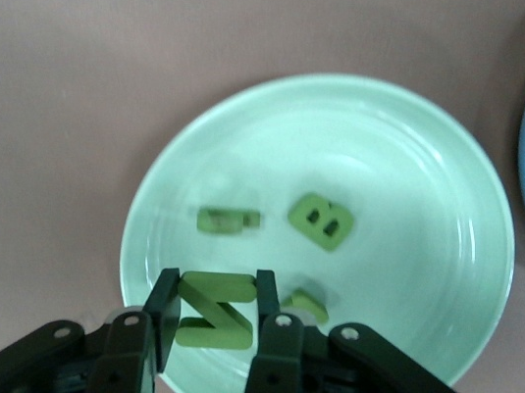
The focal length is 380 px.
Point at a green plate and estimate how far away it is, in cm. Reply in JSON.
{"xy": [419, 270], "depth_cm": 21.2}
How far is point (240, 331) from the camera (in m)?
0.156
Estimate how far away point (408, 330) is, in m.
0.220
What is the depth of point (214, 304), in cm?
15.3
